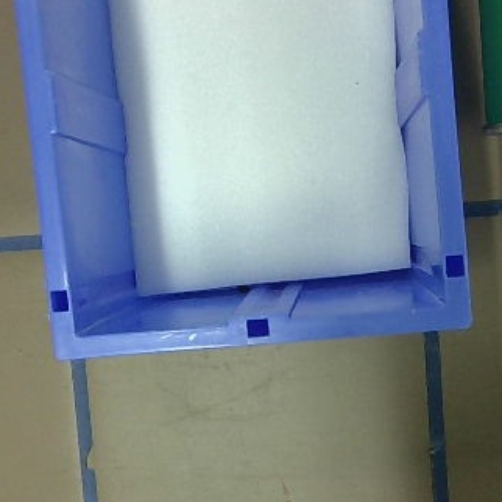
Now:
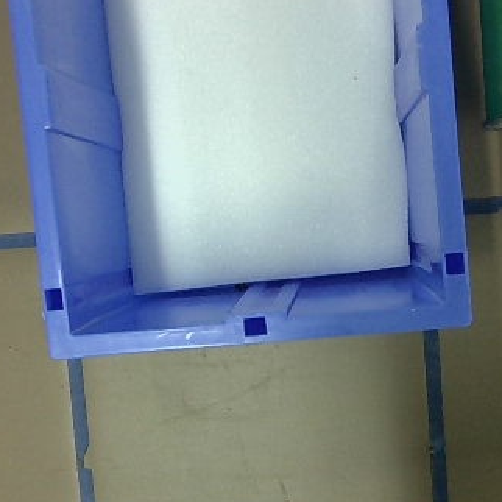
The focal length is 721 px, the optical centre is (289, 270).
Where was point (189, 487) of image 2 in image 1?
[191, 487]
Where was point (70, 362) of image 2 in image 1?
[74, 363]
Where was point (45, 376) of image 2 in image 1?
[49, 377]
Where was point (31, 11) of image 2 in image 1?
[38, 17]
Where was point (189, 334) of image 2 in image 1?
[192, 335]
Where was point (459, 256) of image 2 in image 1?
[459, 258]
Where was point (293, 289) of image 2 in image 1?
[295, 291]
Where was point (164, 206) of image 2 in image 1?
[167, 209]
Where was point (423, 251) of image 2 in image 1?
[424, 254]
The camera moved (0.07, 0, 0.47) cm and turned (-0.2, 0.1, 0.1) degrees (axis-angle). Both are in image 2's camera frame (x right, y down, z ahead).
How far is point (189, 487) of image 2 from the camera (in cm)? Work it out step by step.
In image 1: (191, 487)
Lens distortion: small
Corrected for the turn = (191, 487) rotated by (0.2, -0.1, -0.1) degrees = (190, 484)
Shift in y = 484 - 487 = -3 px, too small to triangulate
Depth by eye: about 48.8 cm
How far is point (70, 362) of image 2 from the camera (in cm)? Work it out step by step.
In image 1: (74, 363)
Lens distortion: small
Corrected for the turn = (74, 363) rotated by (0.2, -0.1, -0.1) degrees = (73, 361)
Shift in x = 73 - 70 = 3 px, too small to triangulate
Depth by eye: about 48.6 cm
